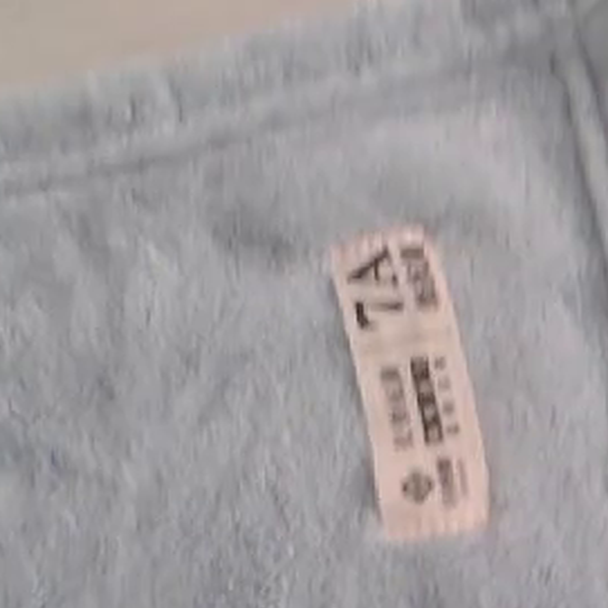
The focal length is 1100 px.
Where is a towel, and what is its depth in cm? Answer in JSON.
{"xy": [57, 577], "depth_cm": 20.0}
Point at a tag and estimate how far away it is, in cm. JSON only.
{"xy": [431, 476], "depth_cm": 20.0}
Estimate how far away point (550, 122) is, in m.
0.22
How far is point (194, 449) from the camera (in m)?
0.20
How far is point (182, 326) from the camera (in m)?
0.21
